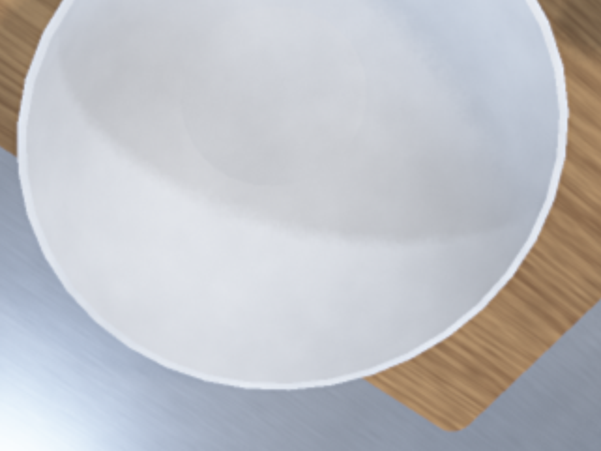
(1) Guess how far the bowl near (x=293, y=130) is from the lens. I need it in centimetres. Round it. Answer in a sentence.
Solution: In camera coordinates, the bowl near (x=293, y=130) has a depth of 40 cm.
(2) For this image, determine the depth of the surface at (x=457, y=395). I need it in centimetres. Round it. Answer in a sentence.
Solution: The surface at (x=457, y=395) sits 48 cm from the camera.
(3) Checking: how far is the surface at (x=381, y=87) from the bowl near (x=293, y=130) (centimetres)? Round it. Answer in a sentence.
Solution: The straight-line distance between the surface at (x=381, y=87) and the bowl near (x=293, y=130) is 4 cm.
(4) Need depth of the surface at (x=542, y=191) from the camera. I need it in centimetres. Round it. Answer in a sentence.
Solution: The surface at (x=542, y=191) lies at roughly 35 cm from the camera.
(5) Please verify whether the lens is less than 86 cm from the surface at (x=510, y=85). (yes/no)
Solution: Yes.
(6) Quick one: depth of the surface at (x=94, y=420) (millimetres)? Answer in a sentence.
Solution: The z-distance from the camera to the surface at (x=94, y=420) is 461 mm.
